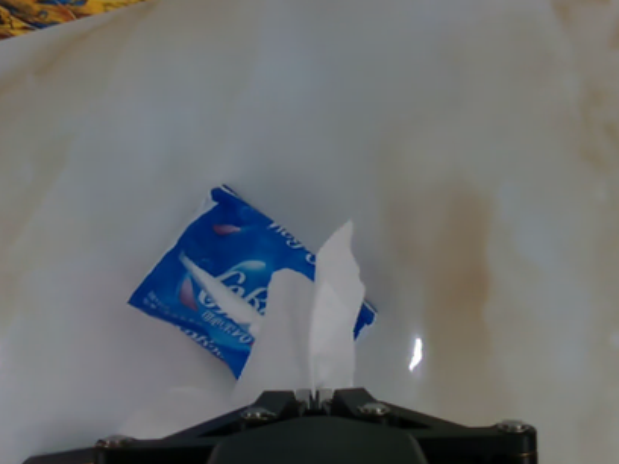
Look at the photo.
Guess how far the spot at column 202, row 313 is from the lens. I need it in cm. 43.3 cm
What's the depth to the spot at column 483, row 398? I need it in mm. 480 mm
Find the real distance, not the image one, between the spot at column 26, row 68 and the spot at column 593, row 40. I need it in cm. 38.3 cm
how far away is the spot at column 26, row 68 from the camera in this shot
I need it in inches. 19.1 in
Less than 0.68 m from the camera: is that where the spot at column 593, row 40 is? yes
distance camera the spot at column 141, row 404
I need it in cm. 51.3 cm
